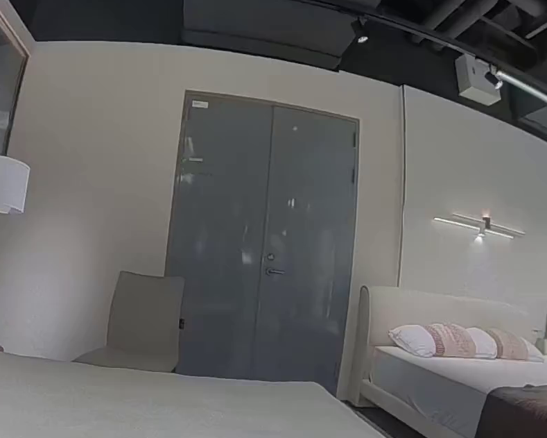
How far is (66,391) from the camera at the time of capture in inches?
32.82

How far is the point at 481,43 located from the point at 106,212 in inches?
160.52

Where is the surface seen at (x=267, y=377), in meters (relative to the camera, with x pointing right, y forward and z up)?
(-0.020, 2.844, -1.196)

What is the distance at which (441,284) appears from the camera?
10.725 feet

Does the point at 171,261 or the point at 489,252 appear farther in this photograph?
the point at 489,252

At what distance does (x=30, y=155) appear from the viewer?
2644mm

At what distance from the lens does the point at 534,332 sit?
3.42 m

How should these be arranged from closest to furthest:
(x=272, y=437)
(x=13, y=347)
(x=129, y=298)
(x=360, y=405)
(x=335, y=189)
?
1. (x=272, y=437)
2. (x=129, y=298)
3. (x=13, y=347)
4. (x=360, y=405)
5. (x=335, y=189)

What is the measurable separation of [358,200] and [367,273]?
0.59m

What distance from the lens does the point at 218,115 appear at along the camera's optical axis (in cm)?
305.7

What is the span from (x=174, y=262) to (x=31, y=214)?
1151 millimetres

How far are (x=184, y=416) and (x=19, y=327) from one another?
2273 millimetres

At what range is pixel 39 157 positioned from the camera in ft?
8.72

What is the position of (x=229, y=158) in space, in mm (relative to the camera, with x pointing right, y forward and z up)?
(-330, 3022, 468)

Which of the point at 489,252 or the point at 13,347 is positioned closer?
the point at 13,347

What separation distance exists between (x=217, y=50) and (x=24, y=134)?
169.5 cm

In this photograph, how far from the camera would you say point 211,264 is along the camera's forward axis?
286.0 centimetres

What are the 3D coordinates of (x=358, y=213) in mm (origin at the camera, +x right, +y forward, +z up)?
(697, 3217, 59)

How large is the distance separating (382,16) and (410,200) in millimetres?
1513

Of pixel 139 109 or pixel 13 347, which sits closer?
pixel 13 347

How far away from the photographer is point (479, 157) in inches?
141.99

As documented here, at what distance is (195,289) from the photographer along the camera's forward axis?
9.184 ft

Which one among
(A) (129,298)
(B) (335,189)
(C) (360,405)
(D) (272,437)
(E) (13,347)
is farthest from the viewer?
(B) (335,189)
